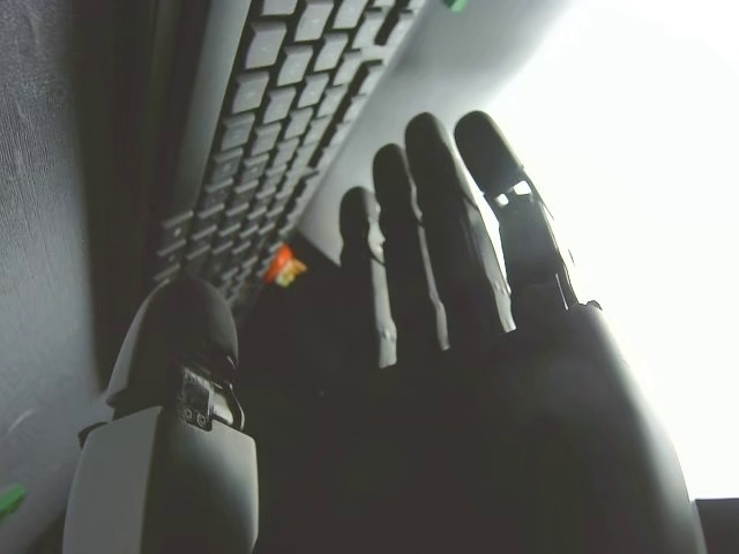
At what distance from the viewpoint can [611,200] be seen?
405mm

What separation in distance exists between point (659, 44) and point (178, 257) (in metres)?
0.41

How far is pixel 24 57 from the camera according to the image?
0.09 metres

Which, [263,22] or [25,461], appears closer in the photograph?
[263,22]

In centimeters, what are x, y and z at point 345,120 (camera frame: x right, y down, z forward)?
(-2.9, -10.0, 22.0)

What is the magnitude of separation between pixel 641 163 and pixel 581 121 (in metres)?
0.07

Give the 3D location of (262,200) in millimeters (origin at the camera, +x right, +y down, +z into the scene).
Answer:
(-77, -55, 222)

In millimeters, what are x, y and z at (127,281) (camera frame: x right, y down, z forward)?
(-135, -7, 191)

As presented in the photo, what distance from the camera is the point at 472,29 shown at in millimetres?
343

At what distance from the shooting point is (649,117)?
352 mm

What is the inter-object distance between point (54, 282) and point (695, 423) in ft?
2.38

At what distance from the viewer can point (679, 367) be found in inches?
19.62

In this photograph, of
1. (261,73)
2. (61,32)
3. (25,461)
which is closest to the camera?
(61,32)

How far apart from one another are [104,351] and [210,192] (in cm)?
17.8

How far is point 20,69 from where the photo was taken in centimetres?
9.0

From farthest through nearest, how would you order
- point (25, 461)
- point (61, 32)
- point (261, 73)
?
1. point (25, 461)
2. point (261, 73)
3. point (61, 32)

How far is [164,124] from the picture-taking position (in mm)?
126

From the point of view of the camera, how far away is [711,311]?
440mm

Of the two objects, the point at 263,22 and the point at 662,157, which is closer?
the point at 263,22

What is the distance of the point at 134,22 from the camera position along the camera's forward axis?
9.8 centimetres

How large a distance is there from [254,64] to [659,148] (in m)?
0.39

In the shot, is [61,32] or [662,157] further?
[662,157]

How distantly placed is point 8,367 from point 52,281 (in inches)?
2.39
